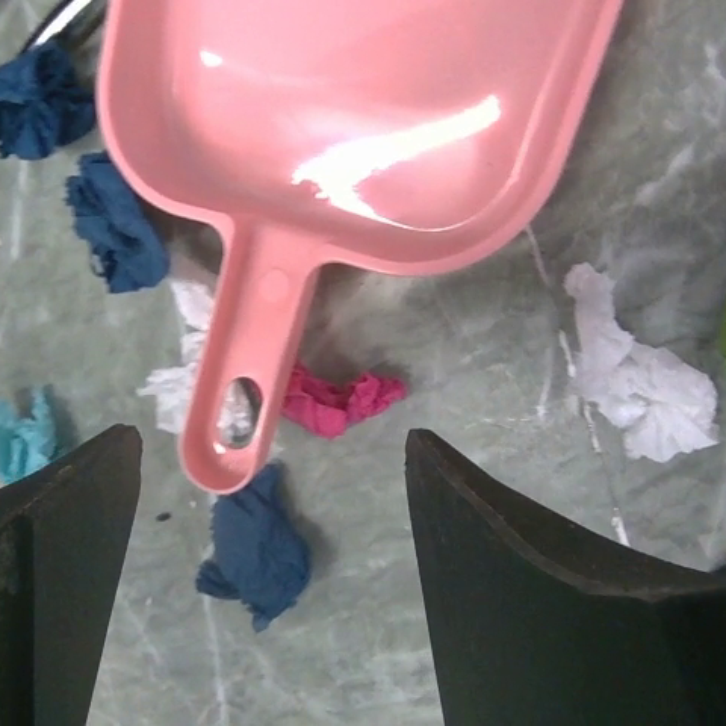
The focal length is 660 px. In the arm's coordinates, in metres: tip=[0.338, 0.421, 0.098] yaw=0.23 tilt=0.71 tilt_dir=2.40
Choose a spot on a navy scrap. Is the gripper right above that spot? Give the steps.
Navy scrap: pixel (256, 545)
Spot straight below the gripper: (386, 350)
Error right in the picture: about -0.039 m
Error up in the picture: about -0.074 m
Picture right, in the arm's axes = (cos(yaw), sin(yaw)) = (cos(0.23), sin(0.23)) = (0.974, 0.228)
Picture up, in the arm's axes = (-sin(yaw), cos(yaw)) = (-0.228, 0.974)
Move = error right * picture right + error up * picture up = -0.039 * (0.974, 0.228) + (-0.074) * (-0.228, 0.974) = (-0.021, -0.081) m
Target = tip + move = (0.338, 0.421) + (-0.021, -0.081) = (0.317, 0.340) m
Distance to move = sqrt((-0.021)^2 + (-0.081)^2) = 0.084 m
Lined up (within 0.02 m)? 0.084 >= 0.02, so no
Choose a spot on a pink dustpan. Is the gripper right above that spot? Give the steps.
Pink dustpan: pixel (353, 105)
Spot straight below the gripper: (386, 350)
Error right in the picture: about -0.013 m
Error up in the picture: about 0.078 m
Picture right, in the arm's axes = (cos(yaw), sin(yaw)) = (cos(0.23), sin(0.23)) = (0.974, 0.228)
Picture up, in the arm's axes = (-sin(yaw), cos(yaw)) = (-0.228, 0.974)
Move = error right * picture right + error up * picture up = -0.013 * (0.974, 0.228) + 0.078 * (-0.228, 0.974) = (-0.030, 0.073) m
Target = tip + move = (0.338, 0.421) + (-0.030, 0.073) = (0.308, 0.494) m
Distance to move = sqrt((-0.030)^2 + 0.073^2) = 0.079 m
Lined up (within 0.02 m)? 0.079 >= 0.02, so no
